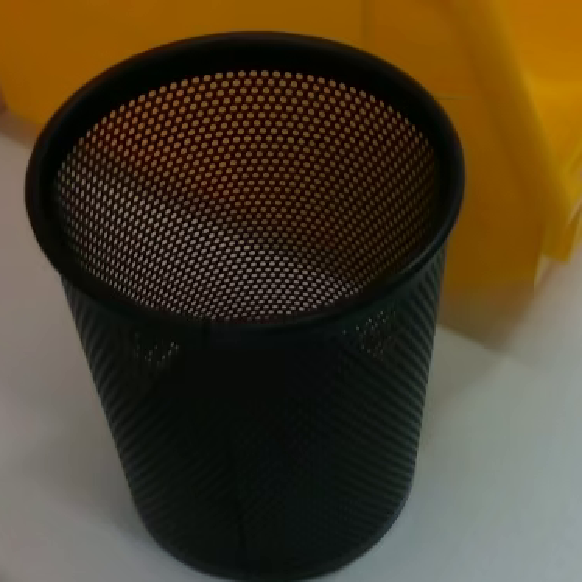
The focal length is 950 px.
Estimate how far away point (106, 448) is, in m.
0.266
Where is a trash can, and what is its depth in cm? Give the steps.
Pixel: (246, 195)
Endpoints: (178, 557), (271, 35)
Apparent size = √((271 − 178)² + (557 − 35)²) = 530 px
Real size ≈ 12.7 cm
Depth = focal length × real size / apparent size = 950 × 12.7 / 530 = 22.8 cm
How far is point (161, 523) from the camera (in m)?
0.236
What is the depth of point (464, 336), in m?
0.290
